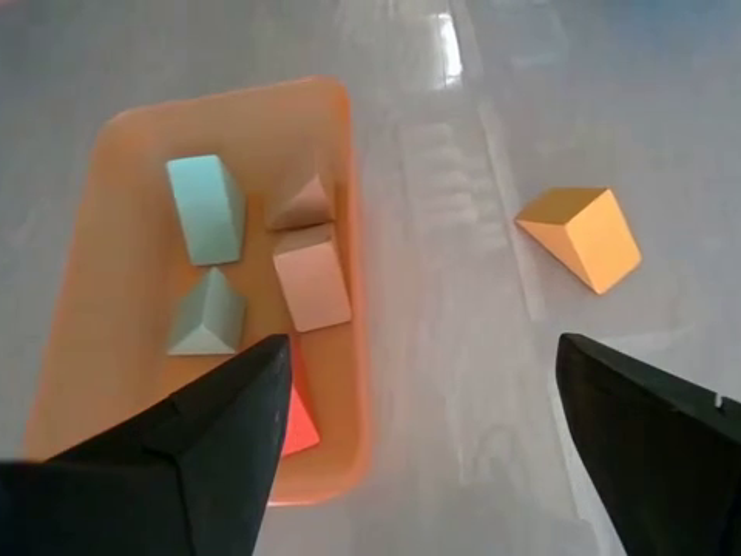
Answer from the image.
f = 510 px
If something struck the green block at pixel column 209, row 198 on its left as seen in the photo, would the green block at pixel column 209, row 198 move toward the middle or the edge of the frame? The middle
If the photo were rotated 90 degrees counterclockwise, would the green block at pixel column 209, row 198 appear above or below the orange block at pixel column 573, row 218? Below
